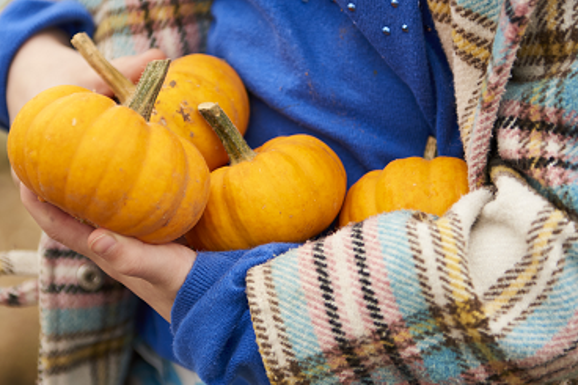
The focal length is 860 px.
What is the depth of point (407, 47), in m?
0.391
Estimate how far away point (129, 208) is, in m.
0.367
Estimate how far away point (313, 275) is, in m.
0.360
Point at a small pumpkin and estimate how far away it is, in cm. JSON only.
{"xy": [110, 161], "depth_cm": 36.5}
